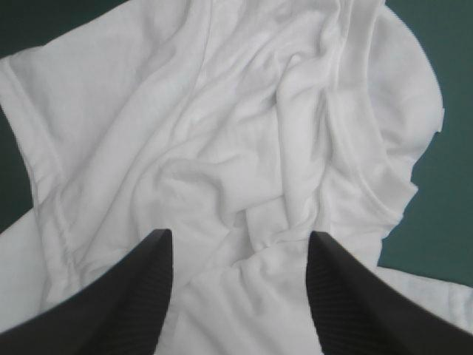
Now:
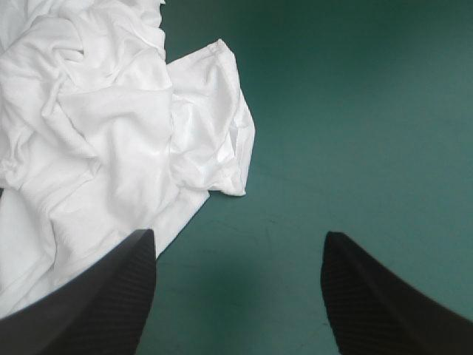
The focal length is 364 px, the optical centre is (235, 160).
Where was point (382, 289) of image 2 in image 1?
on the gripper
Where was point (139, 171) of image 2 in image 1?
out of view
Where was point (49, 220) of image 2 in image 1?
out of view
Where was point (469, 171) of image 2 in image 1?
out of view
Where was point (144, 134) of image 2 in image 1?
out of view
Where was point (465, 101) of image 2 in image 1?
out of view
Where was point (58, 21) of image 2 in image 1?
out of view
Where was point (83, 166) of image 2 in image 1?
out of view
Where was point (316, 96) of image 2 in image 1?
out of view
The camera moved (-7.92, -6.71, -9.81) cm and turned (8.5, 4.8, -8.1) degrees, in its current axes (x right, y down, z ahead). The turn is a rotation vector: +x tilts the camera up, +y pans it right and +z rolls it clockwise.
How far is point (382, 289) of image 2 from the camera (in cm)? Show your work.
Match in image 1: it moves with the camera, so can't triangulate
Estimated depth ≈ 8.5 cm
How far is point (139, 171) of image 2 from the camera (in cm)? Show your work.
Match in image 1: out of view, so can't triangulate
Estimated depth ≈ 32.1 cm
